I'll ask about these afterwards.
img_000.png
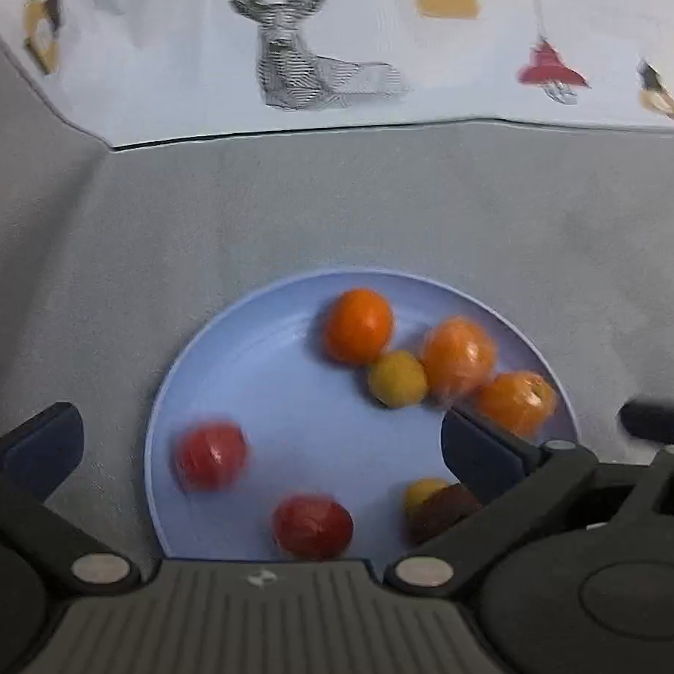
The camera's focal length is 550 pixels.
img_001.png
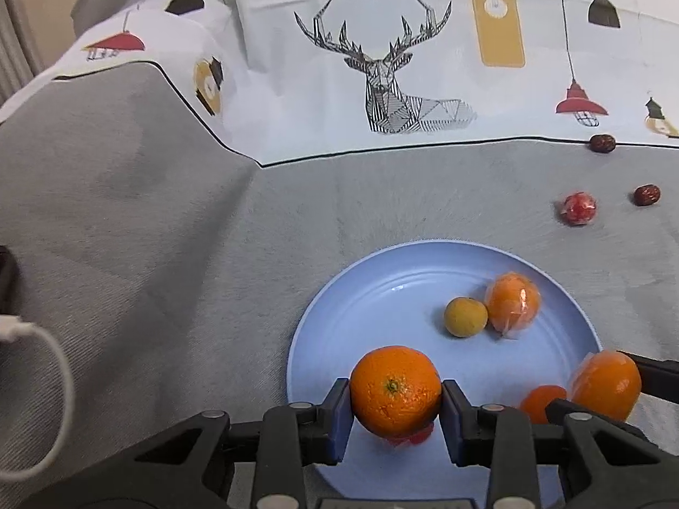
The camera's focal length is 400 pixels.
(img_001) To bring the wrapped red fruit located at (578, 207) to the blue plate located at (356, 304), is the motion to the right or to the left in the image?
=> Left
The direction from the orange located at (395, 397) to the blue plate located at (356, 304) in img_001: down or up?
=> Up
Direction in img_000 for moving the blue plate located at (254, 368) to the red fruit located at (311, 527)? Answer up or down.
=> Down
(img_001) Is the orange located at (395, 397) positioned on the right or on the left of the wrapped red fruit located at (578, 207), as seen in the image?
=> Left
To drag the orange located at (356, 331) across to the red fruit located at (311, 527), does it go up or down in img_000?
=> Down
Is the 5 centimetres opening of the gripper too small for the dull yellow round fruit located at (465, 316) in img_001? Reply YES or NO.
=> NO
